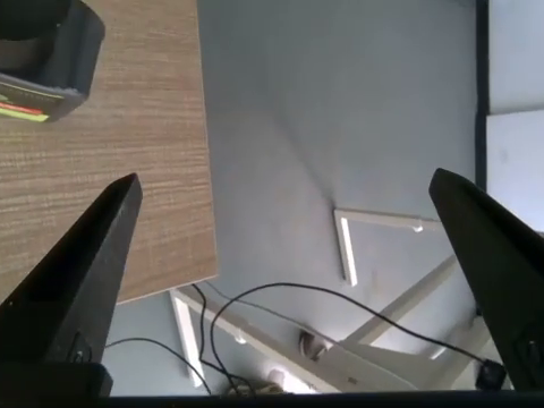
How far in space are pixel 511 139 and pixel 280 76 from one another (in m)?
1.493

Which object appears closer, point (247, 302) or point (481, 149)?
point (247, 302)

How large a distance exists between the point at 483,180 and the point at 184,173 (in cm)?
231.4

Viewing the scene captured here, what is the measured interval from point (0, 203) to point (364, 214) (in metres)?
1.242

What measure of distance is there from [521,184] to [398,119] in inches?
36.53

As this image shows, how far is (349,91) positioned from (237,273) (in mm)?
820

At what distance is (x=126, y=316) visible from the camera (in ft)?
3.261

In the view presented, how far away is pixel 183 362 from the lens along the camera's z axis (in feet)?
3.608

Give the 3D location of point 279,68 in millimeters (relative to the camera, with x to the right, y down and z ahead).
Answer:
(23, -451, 1227)

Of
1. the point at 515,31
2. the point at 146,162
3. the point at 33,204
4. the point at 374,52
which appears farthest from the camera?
the point at 515,31

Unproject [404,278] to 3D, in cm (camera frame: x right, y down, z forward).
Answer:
(62.9, 35.5, 179.2)

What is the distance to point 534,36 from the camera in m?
1.870

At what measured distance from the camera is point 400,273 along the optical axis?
177.0 cm

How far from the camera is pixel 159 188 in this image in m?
0.246

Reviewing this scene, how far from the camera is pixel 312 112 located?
1.330 meters

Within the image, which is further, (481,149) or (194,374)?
(481,149)

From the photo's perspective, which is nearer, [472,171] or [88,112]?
[88,112]

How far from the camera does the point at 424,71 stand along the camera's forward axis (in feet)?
5.713

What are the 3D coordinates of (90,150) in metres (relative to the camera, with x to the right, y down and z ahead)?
(-0.110, -0.033, 0.218)

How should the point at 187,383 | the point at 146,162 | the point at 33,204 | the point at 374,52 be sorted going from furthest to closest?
1. the point at 374,52
2. the point at 187,383
3. the point at 146,162
4. the point at 33,204

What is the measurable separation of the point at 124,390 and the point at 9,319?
1.109 metres

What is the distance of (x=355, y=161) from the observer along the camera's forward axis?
1.491m

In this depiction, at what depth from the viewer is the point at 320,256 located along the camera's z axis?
4.639ft
